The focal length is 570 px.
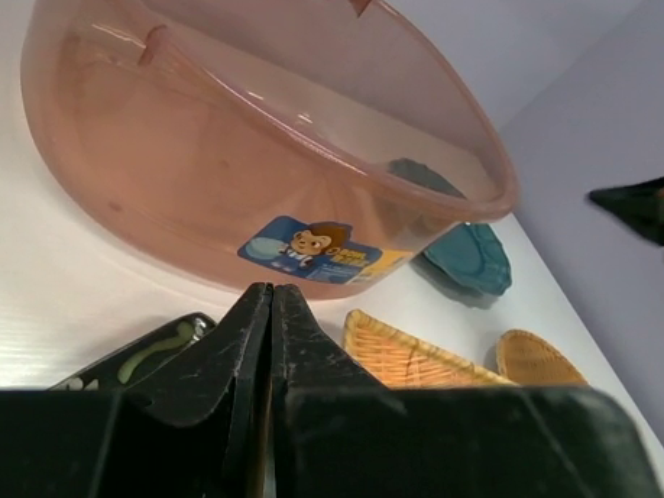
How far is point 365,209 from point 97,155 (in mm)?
167

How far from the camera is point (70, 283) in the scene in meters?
0.33

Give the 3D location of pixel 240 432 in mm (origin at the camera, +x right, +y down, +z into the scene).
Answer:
(-14, 27, 85)

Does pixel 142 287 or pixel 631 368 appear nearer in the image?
pixel 142 287

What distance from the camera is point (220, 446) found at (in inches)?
2.60

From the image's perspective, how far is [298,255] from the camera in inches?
15.01

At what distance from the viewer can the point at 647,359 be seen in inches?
30.85

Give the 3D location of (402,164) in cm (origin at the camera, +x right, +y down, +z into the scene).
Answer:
(7.3, -8.8, 59.2)

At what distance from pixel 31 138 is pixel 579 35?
2.648 ft

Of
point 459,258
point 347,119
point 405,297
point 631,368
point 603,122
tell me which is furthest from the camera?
point 603,122

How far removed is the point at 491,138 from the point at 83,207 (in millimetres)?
357

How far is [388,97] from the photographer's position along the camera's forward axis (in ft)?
2.02

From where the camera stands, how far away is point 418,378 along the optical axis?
46.5cm

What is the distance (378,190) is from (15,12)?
14.12 inches

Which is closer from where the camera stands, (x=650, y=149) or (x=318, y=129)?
(x=318, y=129)

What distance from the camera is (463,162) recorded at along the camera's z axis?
1.734ft

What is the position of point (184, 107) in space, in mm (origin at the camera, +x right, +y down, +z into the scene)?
(-77, -74, 290)

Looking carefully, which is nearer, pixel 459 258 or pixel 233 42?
pixel 233 42

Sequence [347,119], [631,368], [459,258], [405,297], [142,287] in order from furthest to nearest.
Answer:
[631,368] > [459,258] > [347,119] > [405,297] > [142,287]

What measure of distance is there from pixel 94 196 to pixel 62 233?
1.23 inches

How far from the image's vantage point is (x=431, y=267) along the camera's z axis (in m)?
0.64

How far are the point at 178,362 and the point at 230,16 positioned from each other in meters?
0.53

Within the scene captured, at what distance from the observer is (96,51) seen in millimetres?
296
